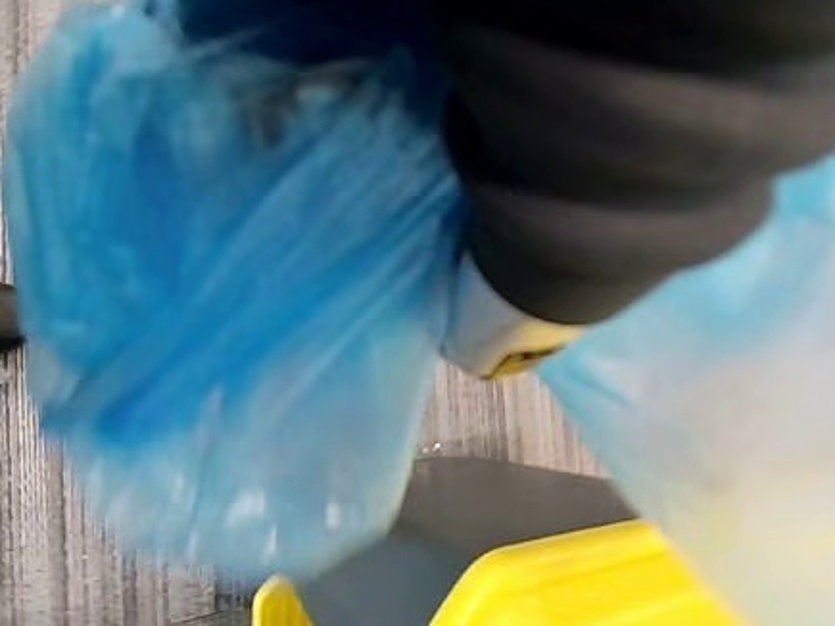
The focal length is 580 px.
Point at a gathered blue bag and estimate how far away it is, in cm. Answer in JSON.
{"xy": [235, 196], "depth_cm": 9.2}
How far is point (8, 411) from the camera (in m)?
0.53
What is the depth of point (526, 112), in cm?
6.1
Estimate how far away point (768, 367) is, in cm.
14.4
